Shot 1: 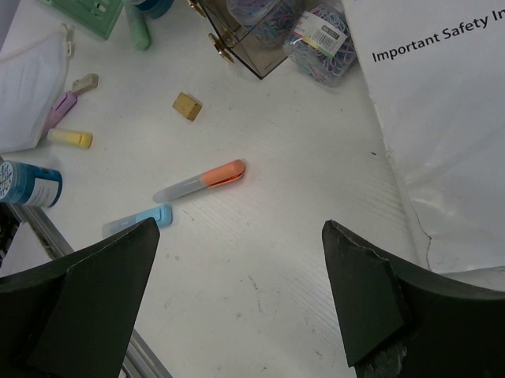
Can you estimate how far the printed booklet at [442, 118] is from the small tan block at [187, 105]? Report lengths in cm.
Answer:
around 26.2 centimetres
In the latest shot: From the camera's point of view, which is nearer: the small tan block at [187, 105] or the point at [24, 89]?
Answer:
the small tan block at [187, 105]
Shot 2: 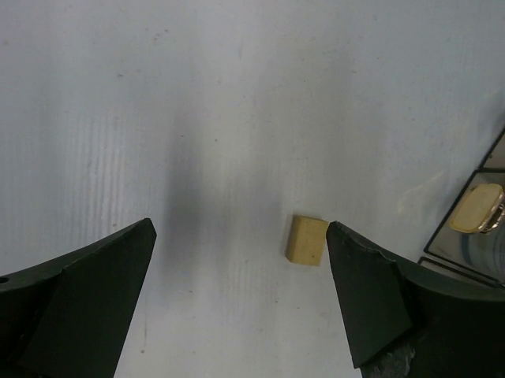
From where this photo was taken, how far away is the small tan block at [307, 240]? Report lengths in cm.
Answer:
around 21.1 centimetres
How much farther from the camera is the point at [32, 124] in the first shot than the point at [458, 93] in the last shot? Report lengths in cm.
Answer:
30.4 centimetres
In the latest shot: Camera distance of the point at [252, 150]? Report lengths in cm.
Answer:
around 21.2 centimetres
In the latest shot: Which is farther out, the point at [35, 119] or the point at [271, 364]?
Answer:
the point at [271, 364]
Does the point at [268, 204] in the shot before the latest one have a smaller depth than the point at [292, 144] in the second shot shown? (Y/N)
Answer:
N
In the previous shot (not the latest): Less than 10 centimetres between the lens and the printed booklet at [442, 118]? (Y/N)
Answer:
N
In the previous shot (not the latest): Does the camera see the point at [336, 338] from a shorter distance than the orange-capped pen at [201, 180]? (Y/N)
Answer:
Y
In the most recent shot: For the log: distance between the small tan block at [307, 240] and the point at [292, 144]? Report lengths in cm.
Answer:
around 6.7 centimetres
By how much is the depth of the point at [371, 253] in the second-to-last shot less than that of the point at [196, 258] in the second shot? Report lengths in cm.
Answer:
11.1 centimetres
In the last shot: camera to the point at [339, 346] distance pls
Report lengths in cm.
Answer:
around 23.7 centimetres
